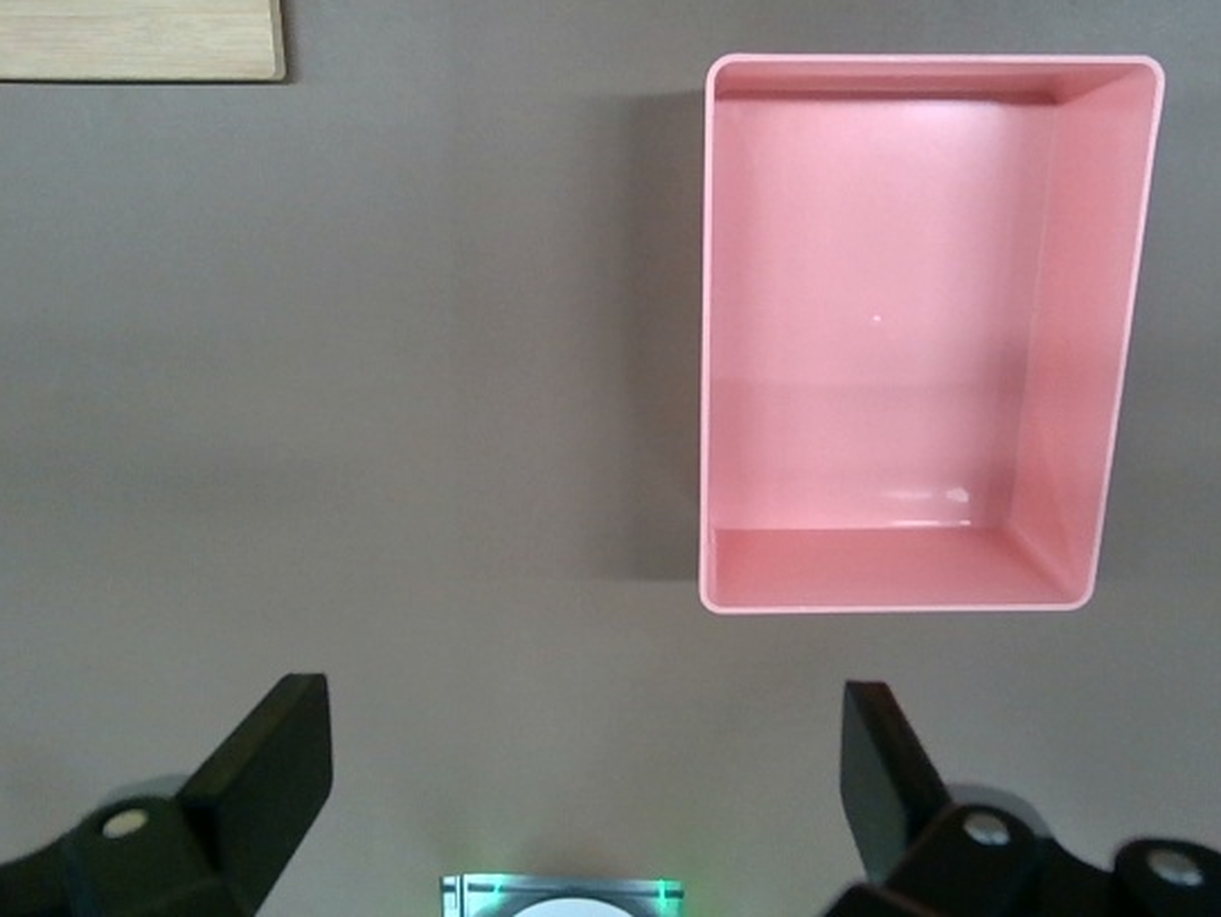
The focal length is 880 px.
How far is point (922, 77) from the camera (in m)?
0.498
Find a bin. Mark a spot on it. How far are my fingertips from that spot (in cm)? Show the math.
Where the fingertips would meet: at (594, 697), depth ≈ 16.4 cm
Bin: at (929, 334), depth ≈ 58.3 cm
Forward = object depth - fingertip depth = 58.3 - 16.4 = 41.9 cm
Right of the fingertips ≈ 19.6 cm
Down from the fingertips ≈ -9.0 cm
Straight-line distance = √(forward² + right² + down²) = √(41.9² + 19.6² + (-9.0)²) = 47.1 cm
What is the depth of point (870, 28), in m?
0.536
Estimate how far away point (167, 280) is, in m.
0.572
